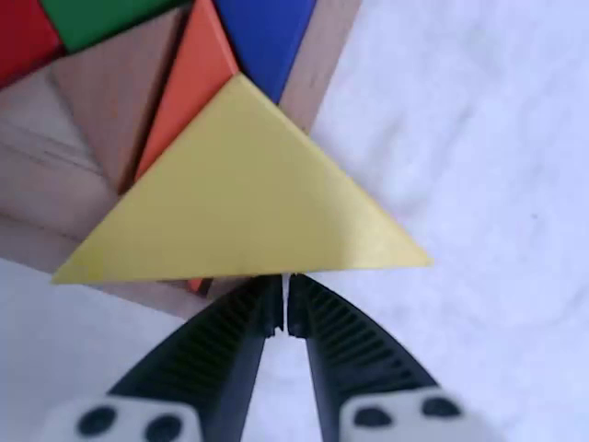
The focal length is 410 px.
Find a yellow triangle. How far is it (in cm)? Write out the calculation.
Position in the image: (242, 198)
Opposite edges: (230, 80), (240, 274)
Apparent size = sqrt((240 - 230)**2 + (274 - 80)**2) = 194 px
Real size ~ 4.7 cm
Depth = focal length * real size / apparent size = 410 * 4.7 / 194 = 9.9 cm
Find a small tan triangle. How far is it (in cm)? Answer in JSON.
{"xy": [109, 83], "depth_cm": 9.7}
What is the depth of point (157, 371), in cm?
8.9
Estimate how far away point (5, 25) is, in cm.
9.1
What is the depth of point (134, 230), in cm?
10.4
